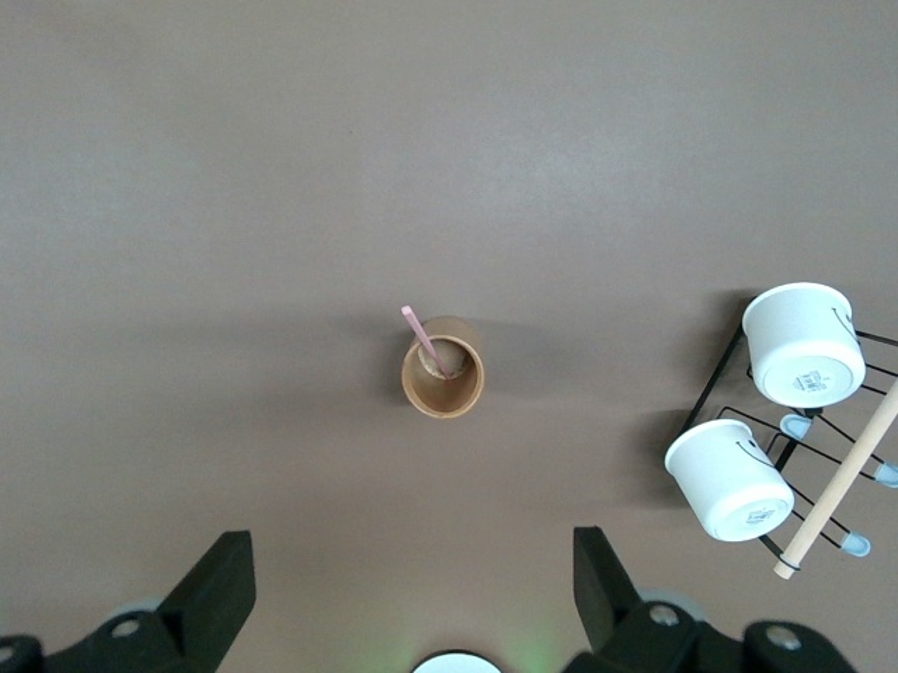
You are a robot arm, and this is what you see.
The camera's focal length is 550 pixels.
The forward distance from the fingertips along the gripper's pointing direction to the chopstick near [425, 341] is 14.2 in.
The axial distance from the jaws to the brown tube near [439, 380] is 17.5 in.
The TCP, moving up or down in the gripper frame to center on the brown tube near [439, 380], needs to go 1.5 in down.
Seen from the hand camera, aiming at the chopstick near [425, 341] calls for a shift up.
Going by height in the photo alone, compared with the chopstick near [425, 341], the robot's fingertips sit lower.
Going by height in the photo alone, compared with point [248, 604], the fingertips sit higher.
